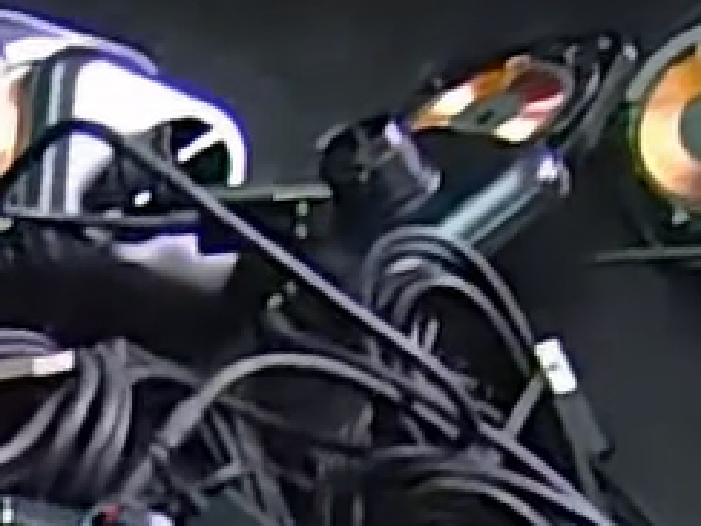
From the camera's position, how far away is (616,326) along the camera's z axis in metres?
0.420

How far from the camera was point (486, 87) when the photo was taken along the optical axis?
0.430m

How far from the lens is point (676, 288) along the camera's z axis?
16.59 inches

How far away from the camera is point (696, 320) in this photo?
0.421m

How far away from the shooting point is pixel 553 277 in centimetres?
42.1

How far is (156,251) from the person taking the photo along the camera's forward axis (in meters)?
0.384

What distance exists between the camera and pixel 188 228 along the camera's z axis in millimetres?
369

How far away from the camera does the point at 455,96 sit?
1.416ft

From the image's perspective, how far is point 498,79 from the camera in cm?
42.9
